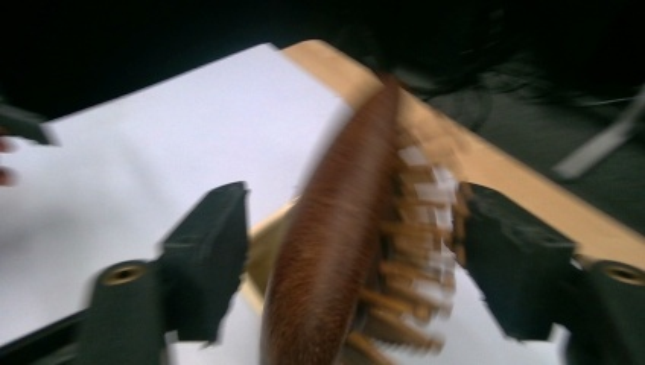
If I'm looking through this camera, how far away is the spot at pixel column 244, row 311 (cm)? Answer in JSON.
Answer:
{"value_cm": 27.9}
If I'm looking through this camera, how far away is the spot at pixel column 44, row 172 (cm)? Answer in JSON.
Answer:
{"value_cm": 38.8}
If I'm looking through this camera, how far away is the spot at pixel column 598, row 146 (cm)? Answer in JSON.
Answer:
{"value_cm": 130.4}
